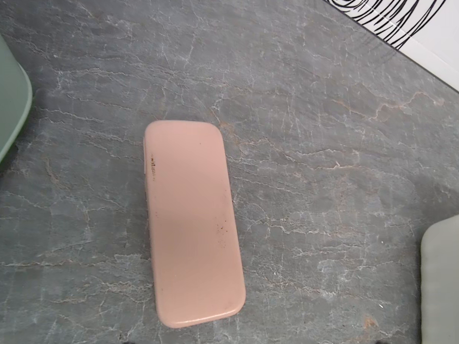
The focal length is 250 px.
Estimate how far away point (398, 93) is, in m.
0.42
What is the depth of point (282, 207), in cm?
28.0
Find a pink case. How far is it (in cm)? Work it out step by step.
Position in the image: (194, 238)
Edges: (182, 121), (203, 322)
Size in the image = sqrt((203 - 182)^2 + (322 - 121)^2) = 202 px
Actual size ≈ 16.1 cm
Distance = focal length * actual size / size in the image = 250 * 16.1 / 202 = 19.9 cm
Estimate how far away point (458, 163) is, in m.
0.43
